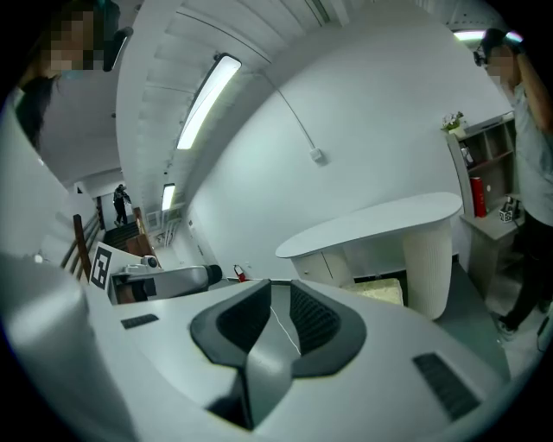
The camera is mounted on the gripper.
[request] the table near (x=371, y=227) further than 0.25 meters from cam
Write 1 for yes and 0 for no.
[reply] 1
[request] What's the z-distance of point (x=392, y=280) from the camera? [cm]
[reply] About 54.0 centimeters.
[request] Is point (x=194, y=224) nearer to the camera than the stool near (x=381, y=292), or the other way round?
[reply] The stool near (x=381, y=292).
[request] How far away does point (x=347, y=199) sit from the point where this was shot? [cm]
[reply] About 101.4 centimeters.
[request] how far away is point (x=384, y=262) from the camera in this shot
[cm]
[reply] About 92.0 centimeters.
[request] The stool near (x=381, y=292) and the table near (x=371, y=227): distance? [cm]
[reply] About 34.2 centimeters.
